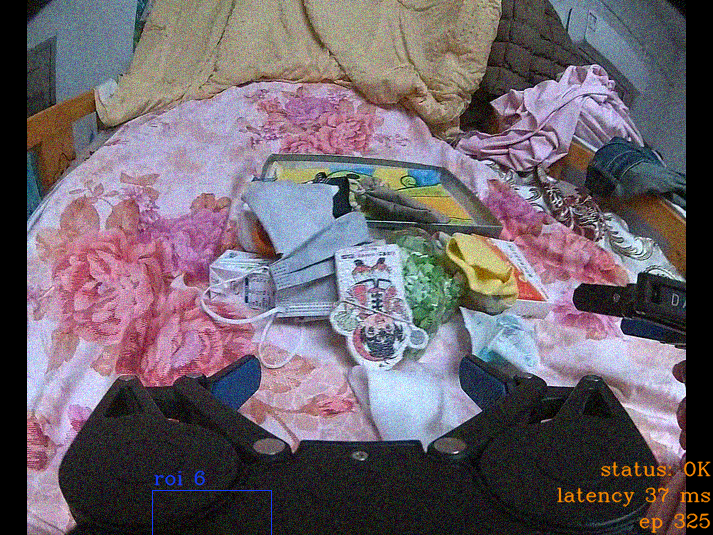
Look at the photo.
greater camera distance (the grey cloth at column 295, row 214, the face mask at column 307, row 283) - the grey cloth
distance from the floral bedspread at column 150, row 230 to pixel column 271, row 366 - 23 centimetres
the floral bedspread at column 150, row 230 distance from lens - 29 centimetres
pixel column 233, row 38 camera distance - 61 centimetres
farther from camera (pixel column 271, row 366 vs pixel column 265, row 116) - pixel column 265, row 116
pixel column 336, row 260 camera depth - 23 centimetres
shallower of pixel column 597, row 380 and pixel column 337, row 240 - pixel column 597, row 380
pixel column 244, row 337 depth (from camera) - 24 centimetres
